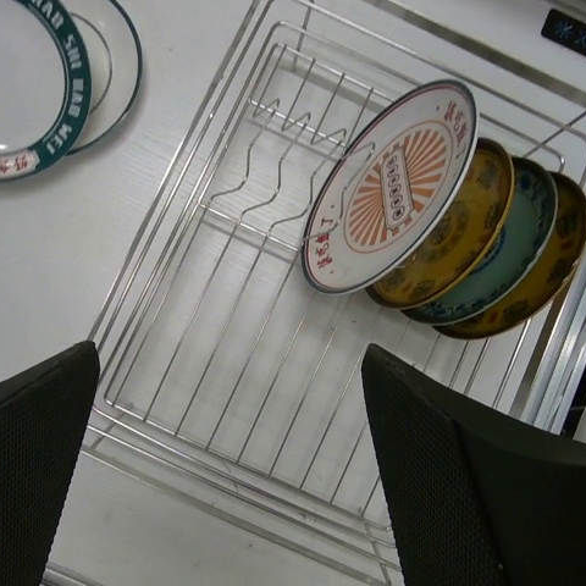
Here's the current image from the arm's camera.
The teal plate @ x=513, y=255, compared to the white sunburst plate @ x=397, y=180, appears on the right side in the image.
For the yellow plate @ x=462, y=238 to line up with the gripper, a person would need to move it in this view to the left.
